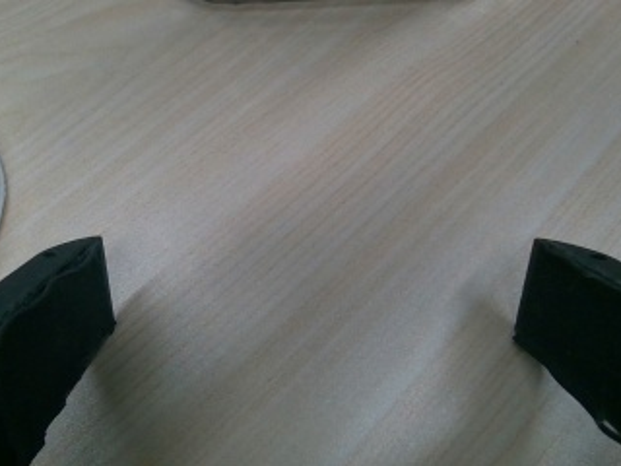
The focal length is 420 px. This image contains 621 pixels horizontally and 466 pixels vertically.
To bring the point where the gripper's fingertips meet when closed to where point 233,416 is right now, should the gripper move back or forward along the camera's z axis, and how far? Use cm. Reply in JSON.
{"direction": "back", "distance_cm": 2.5}

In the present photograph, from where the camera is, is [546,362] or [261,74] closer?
[546,362]

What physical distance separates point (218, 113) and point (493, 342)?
0.096 m

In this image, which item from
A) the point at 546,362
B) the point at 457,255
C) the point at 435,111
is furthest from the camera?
the point at 435,111

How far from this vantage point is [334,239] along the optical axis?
4.28 inches

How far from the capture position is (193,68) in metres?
0.131

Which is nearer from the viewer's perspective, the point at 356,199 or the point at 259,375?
the point at 259,375

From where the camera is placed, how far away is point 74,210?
0.107 meters

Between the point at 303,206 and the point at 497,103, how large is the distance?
7.0 cm

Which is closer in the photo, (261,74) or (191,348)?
(191,348)

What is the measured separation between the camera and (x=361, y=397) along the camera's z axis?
9.3 cm

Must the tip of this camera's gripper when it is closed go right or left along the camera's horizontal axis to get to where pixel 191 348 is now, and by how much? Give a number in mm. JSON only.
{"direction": "left", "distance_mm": 27}

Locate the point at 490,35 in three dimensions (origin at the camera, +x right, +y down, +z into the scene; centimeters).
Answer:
(6.0, -6.6, 14.5)

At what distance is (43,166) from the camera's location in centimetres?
11.2

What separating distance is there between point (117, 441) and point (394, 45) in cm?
13.7

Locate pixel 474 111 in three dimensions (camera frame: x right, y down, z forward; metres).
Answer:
(0.049, -0.036, 0.130)

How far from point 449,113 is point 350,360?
79 millimetres

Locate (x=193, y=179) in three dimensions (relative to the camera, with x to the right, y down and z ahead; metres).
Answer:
(-0.032, -0.015, 0.114)

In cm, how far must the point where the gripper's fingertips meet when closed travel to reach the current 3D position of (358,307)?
2.0

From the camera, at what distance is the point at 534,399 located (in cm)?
9.5

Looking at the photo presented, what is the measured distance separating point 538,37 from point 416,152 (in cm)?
6.7

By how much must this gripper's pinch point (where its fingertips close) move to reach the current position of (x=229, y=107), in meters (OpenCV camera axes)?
(-0.024, -0.045, 0.012)

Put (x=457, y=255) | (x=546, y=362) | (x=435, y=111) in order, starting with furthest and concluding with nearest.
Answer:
1. (x=435, y=111)
2. (x=457, y=255)
3. (x=546, y=362)

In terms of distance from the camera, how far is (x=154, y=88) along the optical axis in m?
0.127

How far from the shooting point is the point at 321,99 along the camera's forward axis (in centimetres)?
12.9

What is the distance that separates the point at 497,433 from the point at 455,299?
0.097ft

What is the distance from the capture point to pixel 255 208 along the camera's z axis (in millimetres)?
111
